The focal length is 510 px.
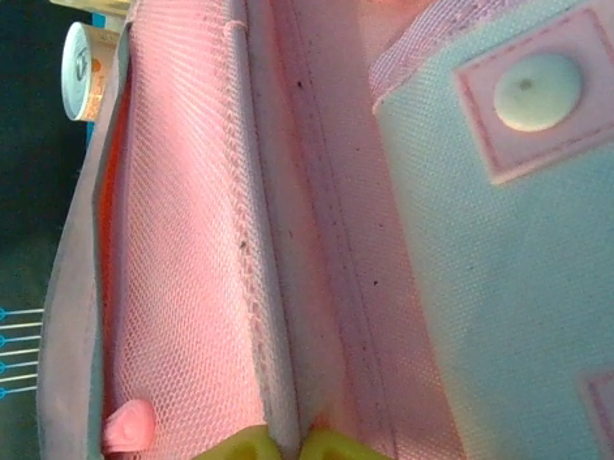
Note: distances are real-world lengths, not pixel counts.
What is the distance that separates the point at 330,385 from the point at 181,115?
0.075 meters

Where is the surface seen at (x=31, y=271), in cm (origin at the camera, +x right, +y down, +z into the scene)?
(-34.1, 5.1, 61.3)

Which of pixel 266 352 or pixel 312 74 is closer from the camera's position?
pixel 266 352

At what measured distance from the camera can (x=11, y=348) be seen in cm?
61.7

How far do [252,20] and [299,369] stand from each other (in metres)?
0.080

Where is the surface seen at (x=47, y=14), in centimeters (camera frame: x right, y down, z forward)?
(-28.6, -23.6, 56.3)

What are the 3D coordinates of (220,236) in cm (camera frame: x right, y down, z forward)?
(-1.8, 0.1, 10.7)

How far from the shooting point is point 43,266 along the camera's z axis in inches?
24.45

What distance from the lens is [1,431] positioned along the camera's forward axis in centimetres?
63.3

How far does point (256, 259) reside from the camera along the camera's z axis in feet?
0.316

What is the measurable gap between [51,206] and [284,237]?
0.595 metres

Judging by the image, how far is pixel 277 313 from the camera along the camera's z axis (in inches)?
3.65

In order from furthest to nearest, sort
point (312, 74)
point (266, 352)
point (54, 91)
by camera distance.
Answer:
1. point (54, 91)
2. point (312, 74)
3. point (266, 352)

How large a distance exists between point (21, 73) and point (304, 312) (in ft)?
1.928

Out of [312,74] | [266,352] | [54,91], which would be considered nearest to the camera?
[266,352]

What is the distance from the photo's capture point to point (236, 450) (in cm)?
7.8

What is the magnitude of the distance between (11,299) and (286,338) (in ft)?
2.068

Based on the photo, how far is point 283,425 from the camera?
83 millimetres

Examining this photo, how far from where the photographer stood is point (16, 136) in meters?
0.570

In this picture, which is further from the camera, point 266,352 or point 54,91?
point 54,91

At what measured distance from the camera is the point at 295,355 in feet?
0.302

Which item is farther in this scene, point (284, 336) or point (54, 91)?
point (54, 91)

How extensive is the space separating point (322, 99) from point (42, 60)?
0.551 metres
